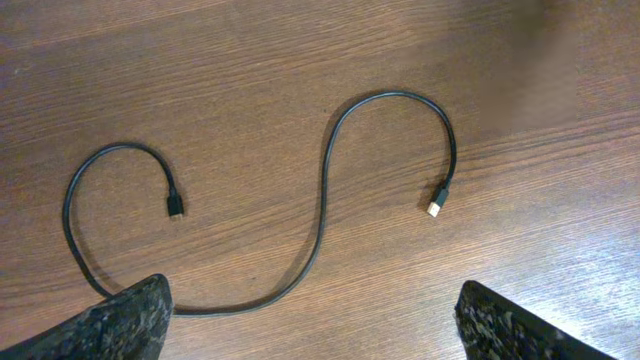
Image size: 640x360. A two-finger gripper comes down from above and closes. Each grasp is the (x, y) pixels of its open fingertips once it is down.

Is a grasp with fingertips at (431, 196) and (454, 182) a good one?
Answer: No

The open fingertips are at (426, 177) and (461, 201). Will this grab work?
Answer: Yes

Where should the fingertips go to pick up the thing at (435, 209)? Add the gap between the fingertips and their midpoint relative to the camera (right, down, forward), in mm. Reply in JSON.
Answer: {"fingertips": [[429, 184], [455, 194]], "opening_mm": 29, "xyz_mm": [129, 9, 344]}

